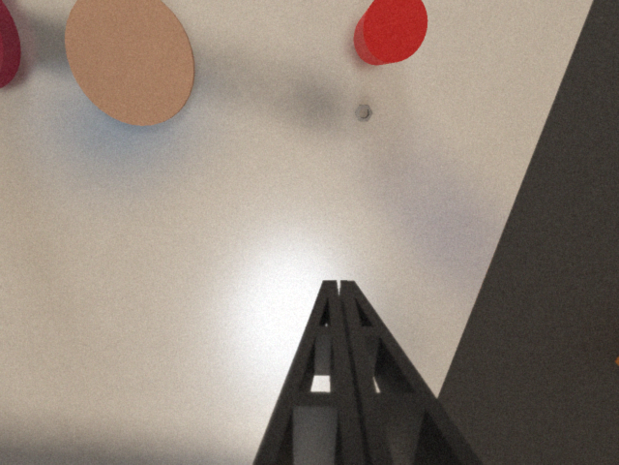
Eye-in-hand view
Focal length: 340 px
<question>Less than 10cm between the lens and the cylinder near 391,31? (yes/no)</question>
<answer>No</answer>
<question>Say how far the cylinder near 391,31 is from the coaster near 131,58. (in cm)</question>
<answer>About 20.5cm.</answer>
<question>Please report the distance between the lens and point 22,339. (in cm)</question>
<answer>Its depth is about 40.8cm.</answer>
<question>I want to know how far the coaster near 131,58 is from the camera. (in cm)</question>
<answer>About 27.3cm.</answer>
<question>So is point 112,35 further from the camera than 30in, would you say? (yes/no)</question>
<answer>No</answer>
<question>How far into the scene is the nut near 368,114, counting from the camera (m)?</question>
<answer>I'd estimate 0.284m.</answer>
